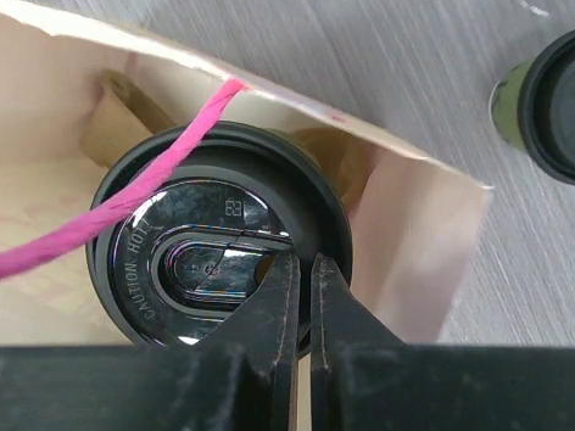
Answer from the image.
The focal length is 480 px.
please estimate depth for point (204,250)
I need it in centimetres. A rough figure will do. 15 centimetres.
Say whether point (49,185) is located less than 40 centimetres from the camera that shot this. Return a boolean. true
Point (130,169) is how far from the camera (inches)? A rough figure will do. Point (130,169) sits about 6 inches away.
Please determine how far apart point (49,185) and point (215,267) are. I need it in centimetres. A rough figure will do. Looks like 18 centimetres.
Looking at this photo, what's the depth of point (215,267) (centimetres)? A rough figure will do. Around 15 centimetres.
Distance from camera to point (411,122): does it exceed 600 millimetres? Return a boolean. false
